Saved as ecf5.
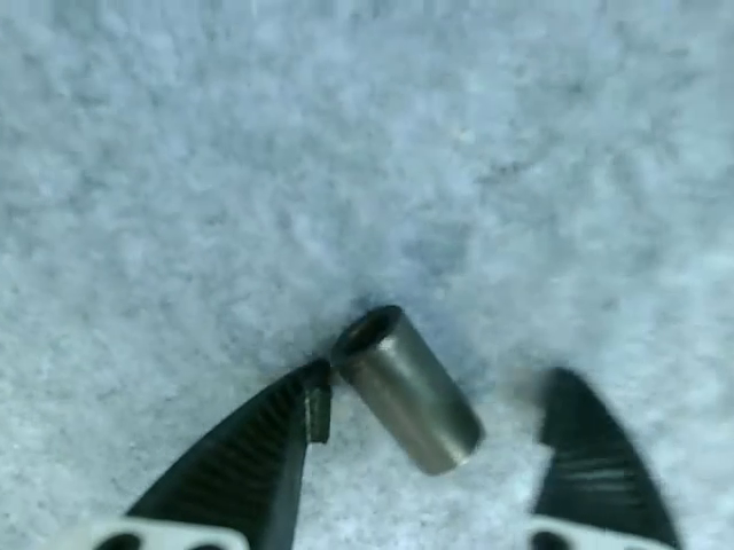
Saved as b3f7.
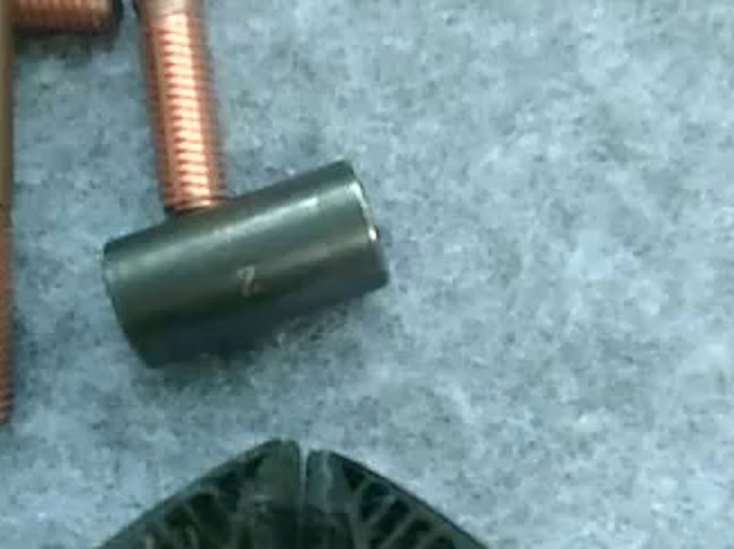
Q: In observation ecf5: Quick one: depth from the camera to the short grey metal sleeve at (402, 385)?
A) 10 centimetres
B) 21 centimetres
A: A
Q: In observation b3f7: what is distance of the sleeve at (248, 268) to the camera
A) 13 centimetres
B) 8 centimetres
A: A
